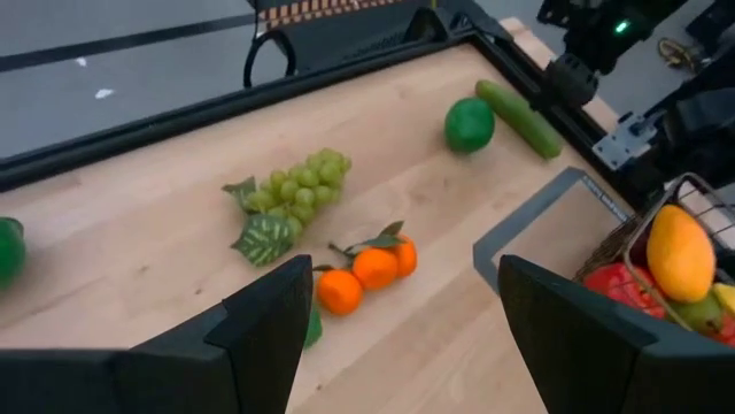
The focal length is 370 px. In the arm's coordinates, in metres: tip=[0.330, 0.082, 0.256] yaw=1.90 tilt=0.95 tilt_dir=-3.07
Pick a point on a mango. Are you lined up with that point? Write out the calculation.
Mango: at (680, 251)
Where the gripper would land if lowered straight down: (281, 383)
Error right in the image ≈ 0.386 m
Error up in the image ≈ 0.129 m
Image right, in the arm's axes = (cos(yaw), sin(yaw)) = (cos(1.90), sin(1.90)) = (-0.323, 0.946)
Image up, in the arm's axes = (-sin(yaw), cos(yaw)) = (-0.946, -0.323)
Move = error right · image right + error up · image up = 0.386 · (-0.323, 0.946) + 0.129 · (-0.946, -0.323) = (-0.247, 0.323) m
New position = tip + move = (0.330, 0.082) + (-0.247, 0.323) = (0.083, 0.405) m
Distance to move = √((-0.247)² + 0.323²) = 0.407 m
Lined up (within 0.02 m)? 0.407 ≥ 0.02, so no
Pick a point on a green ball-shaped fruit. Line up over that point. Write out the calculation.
Green ball-shaped fruit: at (471, 119)
Where the gripper would land if lowered straight down: (281, 383)
Error right in the image ≈ 0.191 m
Error up in the image ≈ 0.311 m
Image right, in the arm's axes = (cos(yaw), sin(yaw)) = (cos(1.90), sin(1.90)) = (-0.323, 0.946)
Image up, in the arm's axes = (-sin(yaw), cos(yaw)) = (-0.946, -0.323)
Move = error right · image right + error up · image up = 0.191 · (-0.323, 0.946) + 0.311 · (-0.946, -0.323) = (-0.356, 0.080) m
New position = tip + move = (0.330, 0.082) + (-0.356, 0.080) = (-0.026, 0.162) m
Distance to move = √((-0.356)² + 0.080²) = 0.365 m
Lined up before the move (within 0.02 m)? 0.365 ≥ 0.02, so no
